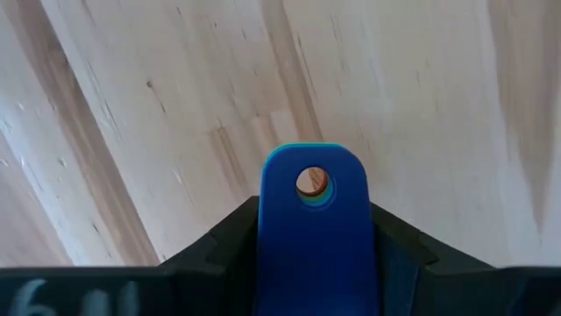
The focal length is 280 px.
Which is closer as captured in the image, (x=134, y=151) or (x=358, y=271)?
(x=358, y=271)

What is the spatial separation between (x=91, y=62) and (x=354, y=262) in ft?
0.447

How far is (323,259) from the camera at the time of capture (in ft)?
0.259

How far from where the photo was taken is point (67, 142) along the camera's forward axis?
13.4 cm

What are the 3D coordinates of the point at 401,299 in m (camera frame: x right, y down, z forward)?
(0.028, 0.033, 0.066)

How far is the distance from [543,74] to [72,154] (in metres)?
0.224

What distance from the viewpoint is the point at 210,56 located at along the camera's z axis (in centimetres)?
12.6

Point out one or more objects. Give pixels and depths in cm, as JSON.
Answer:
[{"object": "dark blue handle", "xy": [285, 237], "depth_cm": 7.9}]

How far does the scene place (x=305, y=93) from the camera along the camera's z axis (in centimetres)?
13.0

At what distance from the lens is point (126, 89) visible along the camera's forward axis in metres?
0.129

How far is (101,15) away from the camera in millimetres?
122

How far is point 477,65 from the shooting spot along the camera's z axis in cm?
12.8

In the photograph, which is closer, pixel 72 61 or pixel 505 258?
pixel 72 61

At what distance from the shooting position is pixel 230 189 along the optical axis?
0.140 metres

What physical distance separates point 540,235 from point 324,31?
15.3cm

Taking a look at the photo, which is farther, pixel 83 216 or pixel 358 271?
pixel 83 216

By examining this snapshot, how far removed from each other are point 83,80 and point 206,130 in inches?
2.33

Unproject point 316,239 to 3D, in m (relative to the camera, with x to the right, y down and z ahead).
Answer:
(0.010, 0.022, 0.079)
